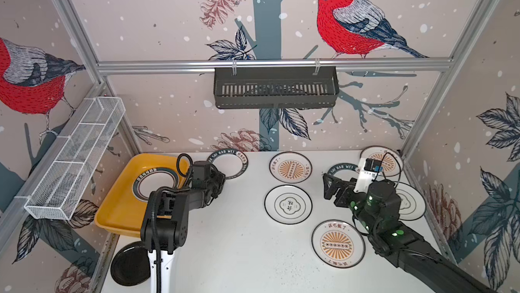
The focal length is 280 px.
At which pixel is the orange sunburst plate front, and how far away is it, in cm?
(338, 243), 95.1 cm
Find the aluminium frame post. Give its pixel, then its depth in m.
(112, 91), 1.012 m
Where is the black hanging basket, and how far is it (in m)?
(256, 90), 1.074 m
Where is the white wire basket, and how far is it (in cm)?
(63, 181), 73.5 cm
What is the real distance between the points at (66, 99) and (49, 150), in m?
0.183
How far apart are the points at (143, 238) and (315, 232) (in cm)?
57.4
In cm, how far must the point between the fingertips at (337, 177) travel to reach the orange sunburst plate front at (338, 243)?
26.9
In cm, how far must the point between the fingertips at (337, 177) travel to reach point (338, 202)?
11.1
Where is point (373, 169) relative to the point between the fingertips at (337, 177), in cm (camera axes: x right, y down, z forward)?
5.1, -1.9, -12.6
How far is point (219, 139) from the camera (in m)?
1.213
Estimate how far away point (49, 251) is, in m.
0.763
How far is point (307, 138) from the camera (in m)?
1.220
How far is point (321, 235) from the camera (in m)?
0.971
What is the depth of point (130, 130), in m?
1.151
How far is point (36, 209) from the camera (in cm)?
63.7
